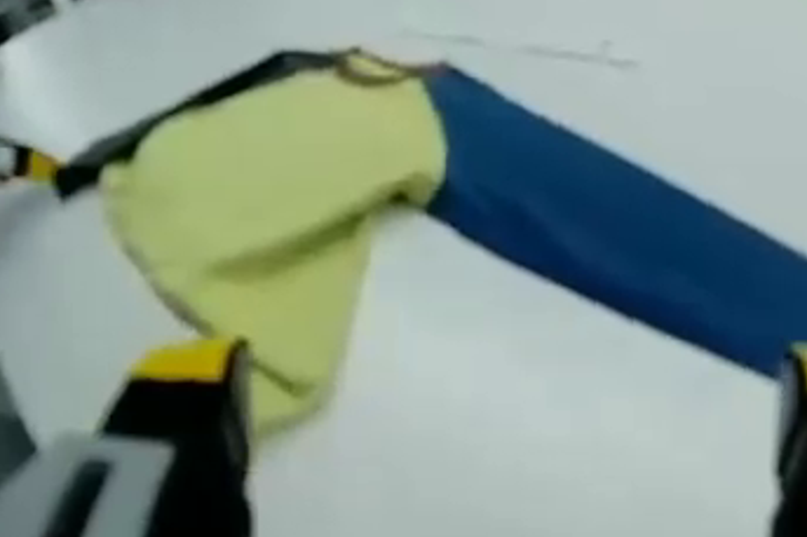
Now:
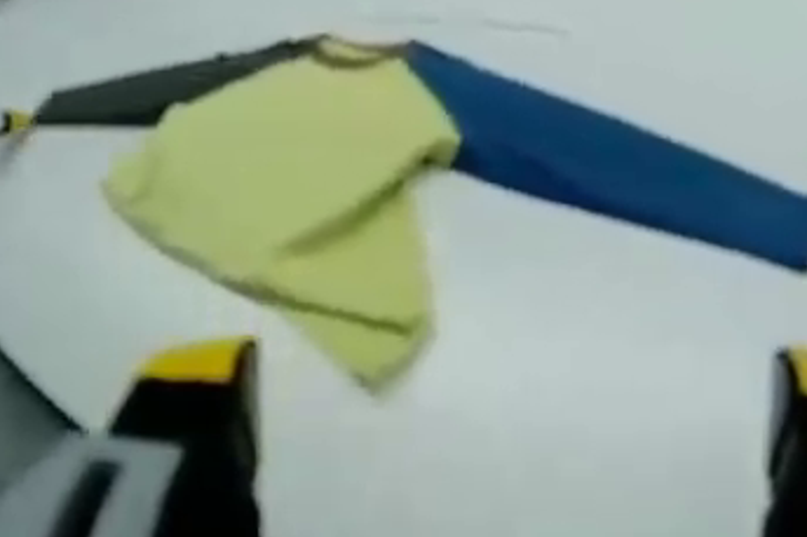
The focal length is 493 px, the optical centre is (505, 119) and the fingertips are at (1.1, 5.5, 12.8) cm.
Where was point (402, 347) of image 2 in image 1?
[290, 407]
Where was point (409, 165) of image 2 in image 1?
[375, 198]
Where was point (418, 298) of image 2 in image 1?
[329, 358]
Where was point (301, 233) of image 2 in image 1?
[233, 255]
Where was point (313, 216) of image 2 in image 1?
[252, 239]
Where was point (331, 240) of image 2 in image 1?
[267, 270]
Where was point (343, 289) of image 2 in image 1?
[254, 326]
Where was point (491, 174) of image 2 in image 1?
[469, 225]
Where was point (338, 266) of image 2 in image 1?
[261, 300]
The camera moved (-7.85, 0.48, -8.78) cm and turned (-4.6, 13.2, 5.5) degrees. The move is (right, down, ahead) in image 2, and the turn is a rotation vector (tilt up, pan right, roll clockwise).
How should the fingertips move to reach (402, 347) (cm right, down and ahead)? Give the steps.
Match in image 1: (290, 407)
Lens distortion: too large to triangulate
Depth by eye: about 26.8 cm
Right of the camera: about -6.2 cm
Down from the camera: about 13.7 cm
Offset = (right, down, depth) - fingertips = (-6.2, 13.7, 26.8) - (1.1, 5.5, 12.8) = (-7.3, 8.2, 14.0) cm
Would the fingertips close on that exact spot? no
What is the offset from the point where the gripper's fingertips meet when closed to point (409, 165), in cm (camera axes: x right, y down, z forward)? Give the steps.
Match in image 1: (375, 198)
Lens distortion: small
With the camera's turn undone = (375, 198) rotated by (4.6, -13.2, -5.5) degrees = (253, 182)
Parallax in x = 253 - 409 = -156 px
Pixels from centre = 253 - 505 = -252 px
Depth = (focal length * move right - pixels from centre * move ahead) / parallax = (493 * (-7.85) - (-252) * (-8.78)) / (-156) = (-3870.05 - 2212.56) / (-156) = -6082.61 / (-156) = 39.0 cm
Right of the camera = (x - centre x) * depth / focal length = (409 - 505) * 39.0 / 493 = -7.6 cm
Down from the camera = (y - centre y) * depth / focal length = (165 - 119) * 39.0 / 493 = 3.6 cm
Offset = (right, down, depth) - fingertips = (-7.6, 3.6, 39.0) - (1.1, 5.5, 12.8) = (-8.7, -1.9, 26.2) cm
Would the fingertips close on that exact spot? no
